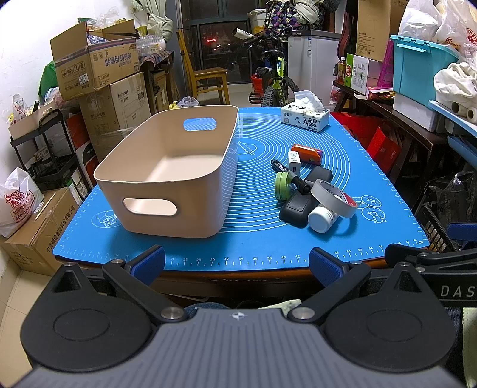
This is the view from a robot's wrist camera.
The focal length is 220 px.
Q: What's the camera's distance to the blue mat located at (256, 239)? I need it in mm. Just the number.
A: 322
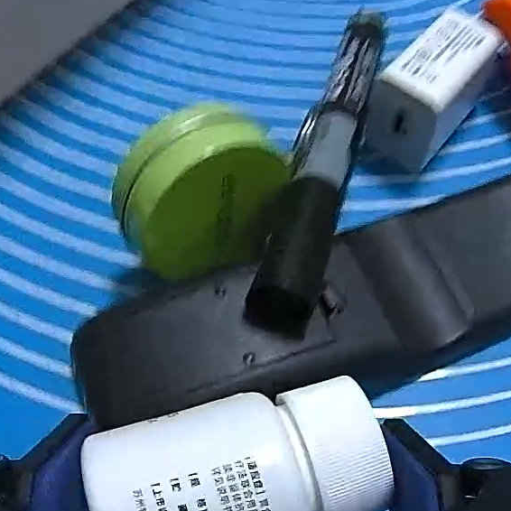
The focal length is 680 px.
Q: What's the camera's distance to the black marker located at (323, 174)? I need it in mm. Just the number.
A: 181
